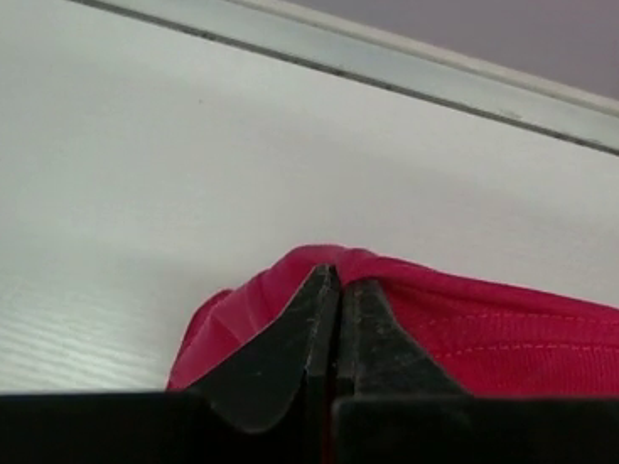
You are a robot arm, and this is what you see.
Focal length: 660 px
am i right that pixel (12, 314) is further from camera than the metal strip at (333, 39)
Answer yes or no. No
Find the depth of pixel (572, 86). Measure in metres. 0.367 metres
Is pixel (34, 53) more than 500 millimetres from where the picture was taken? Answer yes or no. No
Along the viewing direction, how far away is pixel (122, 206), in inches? 12.8 inches
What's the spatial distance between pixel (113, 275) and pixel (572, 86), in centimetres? 26.9 centimetres
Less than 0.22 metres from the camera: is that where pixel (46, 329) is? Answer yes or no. No
